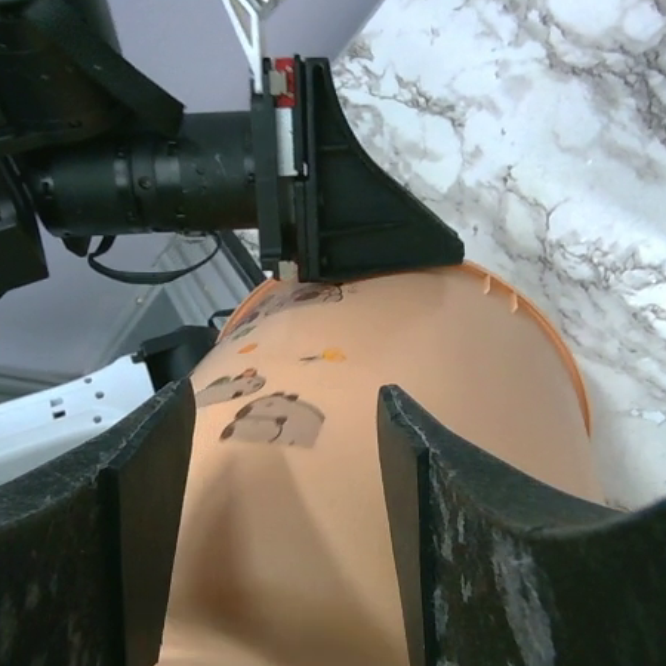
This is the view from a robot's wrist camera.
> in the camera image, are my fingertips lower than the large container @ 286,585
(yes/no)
No
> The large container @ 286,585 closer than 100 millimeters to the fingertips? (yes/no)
Yes
